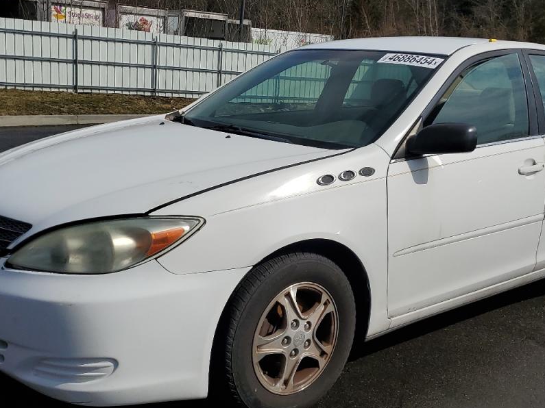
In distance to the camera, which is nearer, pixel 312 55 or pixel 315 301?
pixel 315 301

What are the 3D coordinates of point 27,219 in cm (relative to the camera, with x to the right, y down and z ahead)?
(-90, 6, 290)

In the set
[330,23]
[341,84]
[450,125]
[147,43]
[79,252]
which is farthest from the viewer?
[330,23]

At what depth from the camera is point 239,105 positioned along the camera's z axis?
431 cm

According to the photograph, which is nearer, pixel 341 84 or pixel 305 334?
pixel 305 334

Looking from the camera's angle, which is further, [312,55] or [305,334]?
[312,55]

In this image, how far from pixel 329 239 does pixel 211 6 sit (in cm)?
4024

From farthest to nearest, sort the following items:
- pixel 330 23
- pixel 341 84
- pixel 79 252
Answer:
pixel 330 23
pixel 341 84
pixel 79 252

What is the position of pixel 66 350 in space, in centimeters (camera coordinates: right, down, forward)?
(-71, 51, 268)

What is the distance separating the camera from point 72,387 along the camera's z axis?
8.93 feet

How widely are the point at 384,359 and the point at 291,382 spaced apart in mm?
896

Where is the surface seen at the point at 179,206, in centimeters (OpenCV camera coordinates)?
(-34, 1, 283)

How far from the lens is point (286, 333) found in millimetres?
3076

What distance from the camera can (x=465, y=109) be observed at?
12.6 ft

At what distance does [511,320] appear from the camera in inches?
180

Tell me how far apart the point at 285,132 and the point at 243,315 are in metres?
1.16

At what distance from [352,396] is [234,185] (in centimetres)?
119

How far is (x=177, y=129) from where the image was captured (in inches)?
158

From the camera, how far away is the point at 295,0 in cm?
2979

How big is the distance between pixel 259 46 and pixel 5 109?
33.9 ft

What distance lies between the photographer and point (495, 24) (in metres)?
41.1

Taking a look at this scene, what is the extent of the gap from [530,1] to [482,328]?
4930 centimetres

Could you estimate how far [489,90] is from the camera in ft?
13.2
